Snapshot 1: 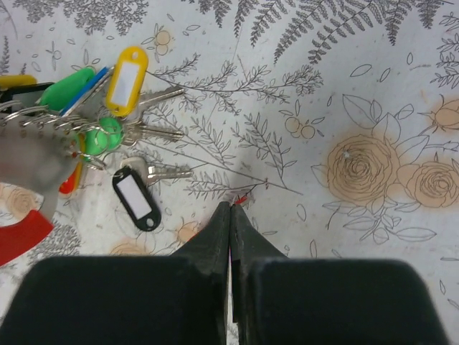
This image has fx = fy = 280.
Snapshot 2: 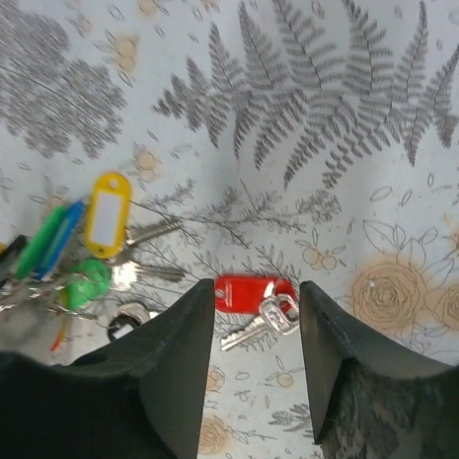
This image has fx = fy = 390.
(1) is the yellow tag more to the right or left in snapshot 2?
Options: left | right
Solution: left
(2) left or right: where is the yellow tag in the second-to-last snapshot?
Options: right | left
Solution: left
